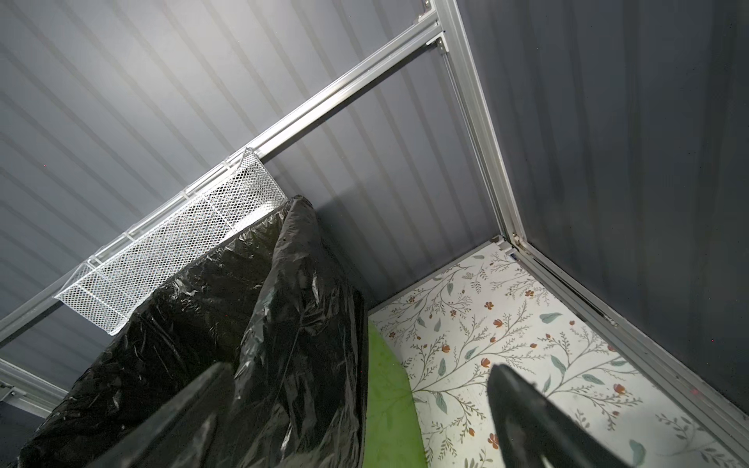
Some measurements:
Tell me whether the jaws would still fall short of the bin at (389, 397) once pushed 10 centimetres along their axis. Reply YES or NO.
YES
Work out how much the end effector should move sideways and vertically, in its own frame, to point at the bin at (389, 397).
The alignment correction needed for the bin at (389, 397) in the tool frame is 4.4 centimetres to the right and 29.1 centimetres down.
